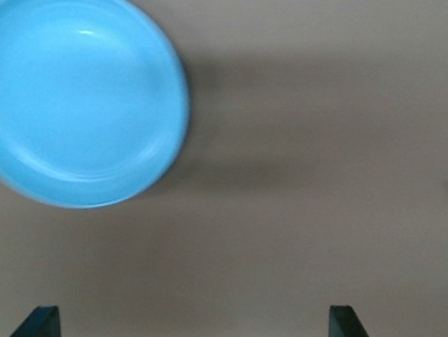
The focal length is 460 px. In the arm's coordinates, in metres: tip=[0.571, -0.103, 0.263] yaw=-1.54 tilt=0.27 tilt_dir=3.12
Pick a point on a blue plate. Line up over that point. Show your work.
Blue plate: pixel (68, 85)
Where the gripper would land: (216, 108)
Offset right in the picture: about -0.130 m
Offset up in the picture: about 0.025 m
Picture right, in the arm's axes = (cos(yaw), sin(yaw)) = (cos(-1.54), sin(-1.54)) = (0.031, -1.000)
Picture up, in the arm's axes = (-sin(yaw), cos(yaw)) = (1.000, 0.031)
Move = offset right * picture right + offset up * picture up = -0.130 * (0.031, -1.000) + 0.025 * (1.000, 0.031) = (0.021, 0.131) m
Target = tip + move = (0.571, -0.103) + (0.021, 0.131) = (0.592, 0.028) m
Distance to move = sqrt(0.021^2 + 0.131^2) = 0.133 m
Lined up before the move (within 0.02 m)? 0.133 >= 0.02, so no
